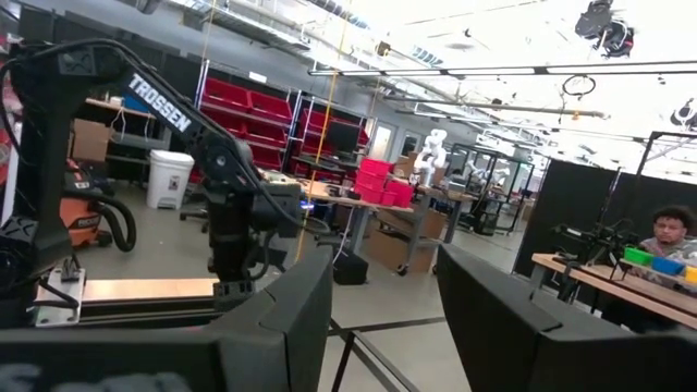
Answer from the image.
- range to the spot at (64, 264): 0.65 metres
- depth of the spot at (486, 223): 5.84 metres
- 3D dist the spot at (486, 223) to the spot at (191, 126): 5.95 metres
- distance camera to the spot at (235, 280): 0.51 metres
